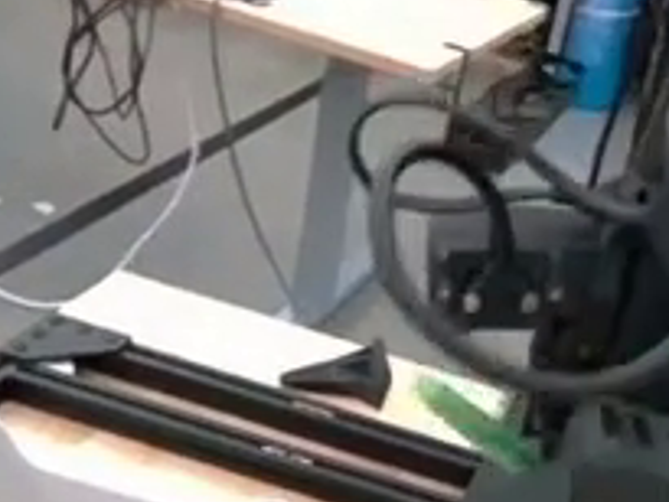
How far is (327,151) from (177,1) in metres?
0.528

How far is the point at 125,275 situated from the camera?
2.958ft

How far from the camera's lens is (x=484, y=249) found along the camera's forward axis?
1.134 feet

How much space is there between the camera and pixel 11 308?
2.495 metres

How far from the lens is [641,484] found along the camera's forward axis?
0.295 metres

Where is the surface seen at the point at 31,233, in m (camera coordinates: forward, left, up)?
(2.802, 0.697, 0.034)

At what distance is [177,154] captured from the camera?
3316 millimetres

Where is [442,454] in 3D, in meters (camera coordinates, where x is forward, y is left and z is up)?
(0.706, -0.072, -0.136)

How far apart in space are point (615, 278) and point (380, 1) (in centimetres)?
191.6

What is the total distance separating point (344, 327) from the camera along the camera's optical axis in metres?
2.581

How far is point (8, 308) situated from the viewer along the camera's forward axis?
8.174 feet

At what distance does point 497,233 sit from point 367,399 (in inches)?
17.64

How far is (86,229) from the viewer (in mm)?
2860

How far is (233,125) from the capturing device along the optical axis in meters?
3.536

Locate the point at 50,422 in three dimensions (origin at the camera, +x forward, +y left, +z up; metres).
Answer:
(0.721, 0.171, -0.109)
